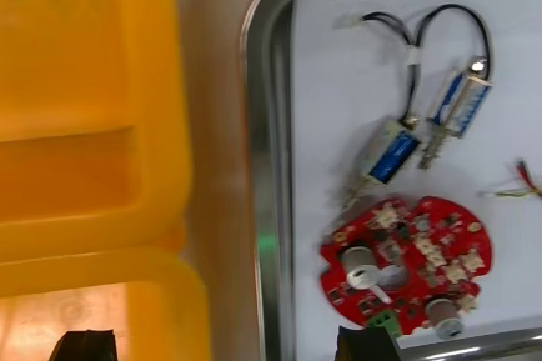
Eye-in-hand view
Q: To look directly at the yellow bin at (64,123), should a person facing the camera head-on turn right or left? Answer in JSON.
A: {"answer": "right"}
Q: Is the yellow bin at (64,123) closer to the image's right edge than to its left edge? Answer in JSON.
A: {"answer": "no"}
